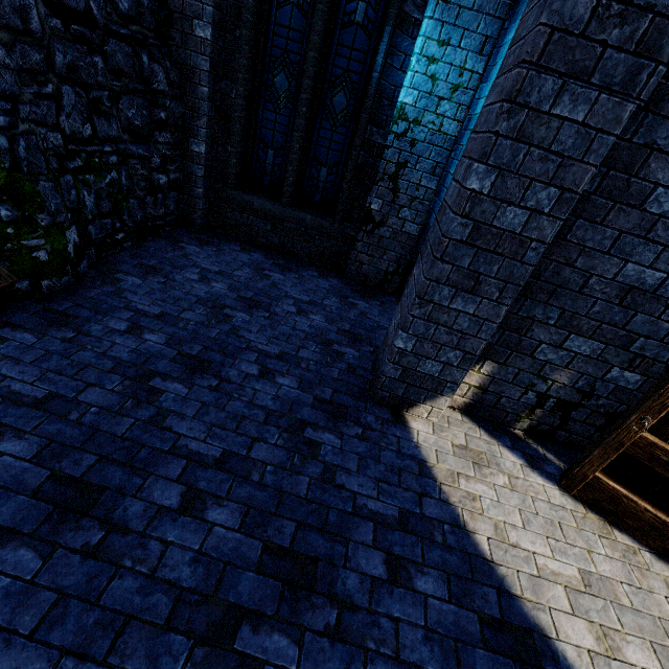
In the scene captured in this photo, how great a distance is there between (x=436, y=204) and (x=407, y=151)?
933 millimetres

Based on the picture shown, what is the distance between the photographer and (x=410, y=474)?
3.02m

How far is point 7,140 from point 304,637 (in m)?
4.69

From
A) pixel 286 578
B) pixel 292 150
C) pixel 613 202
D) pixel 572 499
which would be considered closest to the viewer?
pixel 286 578

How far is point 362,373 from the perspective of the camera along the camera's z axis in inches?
160

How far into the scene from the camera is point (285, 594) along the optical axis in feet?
6.69

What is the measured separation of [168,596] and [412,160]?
18.5 feet

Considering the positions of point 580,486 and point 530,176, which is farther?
point 580,486

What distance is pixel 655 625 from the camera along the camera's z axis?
98.0 inches

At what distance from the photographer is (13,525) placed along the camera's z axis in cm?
196

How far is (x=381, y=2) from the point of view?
4750 millimetres

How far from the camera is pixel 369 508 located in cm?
264

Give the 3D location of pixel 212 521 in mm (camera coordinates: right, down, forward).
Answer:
(-826, 1265, 2268)

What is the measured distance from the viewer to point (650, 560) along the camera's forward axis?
9.67 ft

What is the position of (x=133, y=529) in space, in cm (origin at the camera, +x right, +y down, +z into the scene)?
(-127, 123, 211)

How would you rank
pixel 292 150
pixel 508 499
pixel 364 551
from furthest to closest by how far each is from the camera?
pixel 292 150 > pixel 508 499 > pixel 364 551

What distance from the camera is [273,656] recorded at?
1.80 m

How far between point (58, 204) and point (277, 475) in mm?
3711

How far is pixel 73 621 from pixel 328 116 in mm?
6486

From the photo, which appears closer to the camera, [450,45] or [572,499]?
[572,499]

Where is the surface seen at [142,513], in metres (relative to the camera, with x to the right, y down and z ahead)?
(-1.26, 1.17, 2.19)

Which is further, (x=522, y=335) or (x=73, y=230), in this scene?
(x=73, y=230)

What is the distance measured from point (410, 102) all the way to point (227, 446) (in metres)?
5.05
